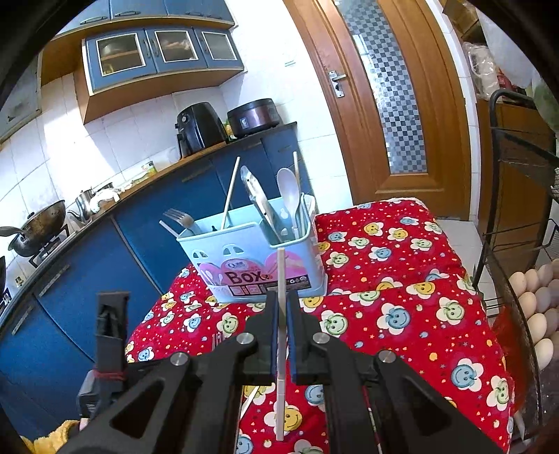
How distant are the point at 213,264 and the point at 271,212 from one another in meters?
0.11

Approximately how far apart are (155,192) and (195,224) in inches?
17.23

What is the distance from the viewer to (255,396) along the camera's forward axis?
190 millimetres

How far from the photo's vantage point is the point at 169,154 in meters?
1.12

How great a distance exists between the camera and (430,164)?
1003 mm

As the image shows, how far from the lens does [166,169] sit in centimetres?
64.5

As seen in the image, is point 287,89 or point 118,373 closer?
point 118,373

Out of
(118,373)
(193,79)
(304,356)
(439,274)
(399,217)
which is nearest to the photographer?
(304,356)

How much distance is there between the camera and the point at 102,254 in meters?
0.49

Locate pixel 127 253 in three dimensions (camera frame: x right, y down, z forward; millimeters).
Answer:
(-496, 34, 566)

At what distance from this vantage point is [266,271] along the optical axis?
0.909ft

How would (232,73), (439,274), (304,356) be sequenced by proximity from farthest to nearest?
(232,73)
(439,274)
(304,356)

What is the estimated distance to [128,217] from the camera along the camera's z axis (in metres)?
0.56

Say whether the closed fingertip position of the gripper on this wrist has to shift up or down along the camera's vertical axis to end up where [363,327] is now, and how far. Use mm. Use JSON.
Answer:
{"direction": "down", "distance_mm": 61}

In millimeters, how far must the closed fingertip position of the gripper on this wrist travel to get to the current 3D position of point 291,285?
160

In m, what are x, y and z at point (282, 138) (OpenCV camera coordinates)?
(0.011, -0.651, 1.231)

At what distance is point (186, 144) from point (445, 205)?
1611 millimetres

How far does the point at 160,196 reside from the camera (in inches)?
25.60

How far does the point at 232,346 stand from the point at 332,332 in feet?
0.63

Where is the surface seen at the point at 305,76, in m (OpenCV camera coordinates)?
(0.161, -1.062, 1.063)

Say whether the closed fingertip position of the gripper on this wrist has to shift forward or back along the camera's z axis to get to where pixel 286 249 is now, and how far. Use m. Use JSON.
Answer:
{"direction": "forward", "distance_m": 0.126}

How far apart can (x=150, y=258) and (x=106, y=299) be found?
599 millimetres

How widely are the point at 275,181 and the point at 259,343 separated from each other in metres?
1.18

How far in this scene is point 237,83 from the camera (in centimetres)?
128.3

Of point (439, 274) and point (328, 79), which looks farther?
point (328, 79)

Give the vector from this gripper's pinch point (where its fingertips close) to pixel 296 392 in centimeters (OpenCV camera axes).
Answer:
(1.6, 11.9, 5.3)

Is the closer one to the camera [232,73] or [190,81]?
[190,81]
